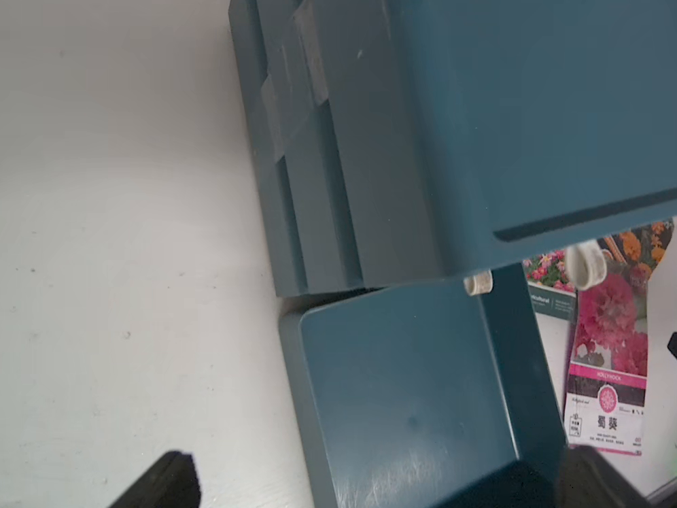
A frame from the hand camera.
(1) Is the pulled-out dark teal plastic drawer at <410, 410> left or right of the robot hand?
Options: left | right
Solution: right
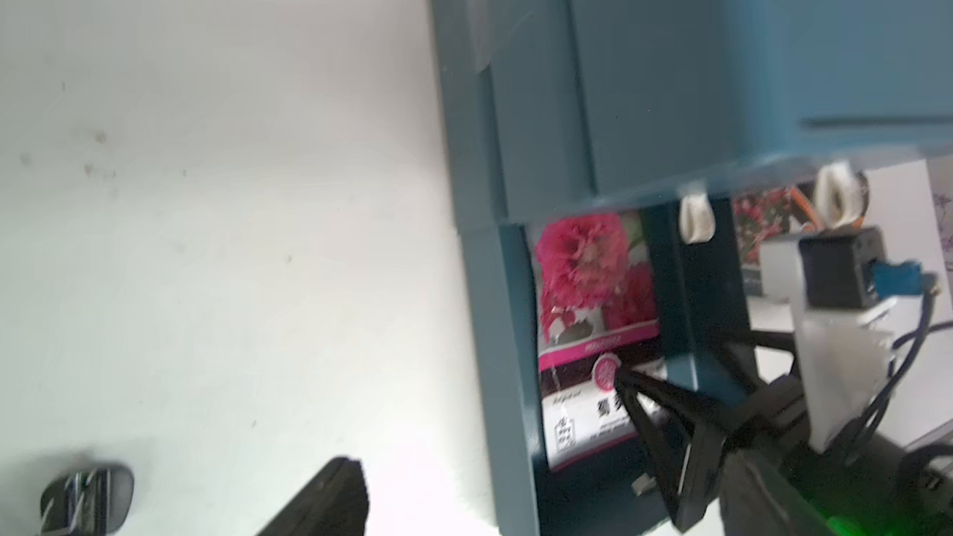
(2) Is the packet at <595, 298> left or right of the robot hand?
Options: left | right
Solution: right
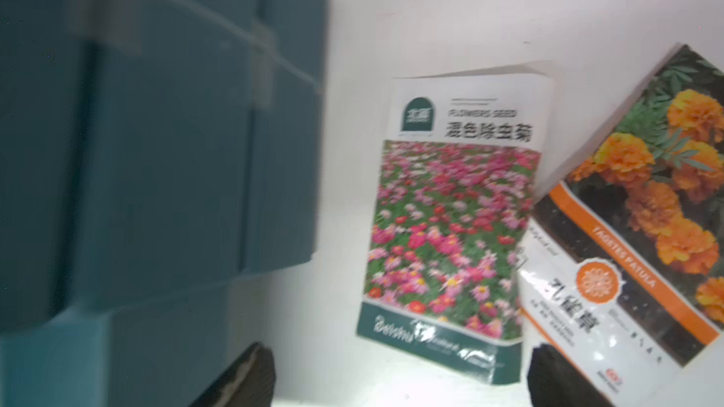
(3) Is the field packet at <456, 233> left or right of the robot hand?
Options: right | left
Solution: right
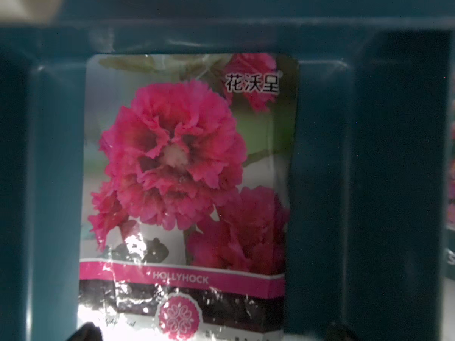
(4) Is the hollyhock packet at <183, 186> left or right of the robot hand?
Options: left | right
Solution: left
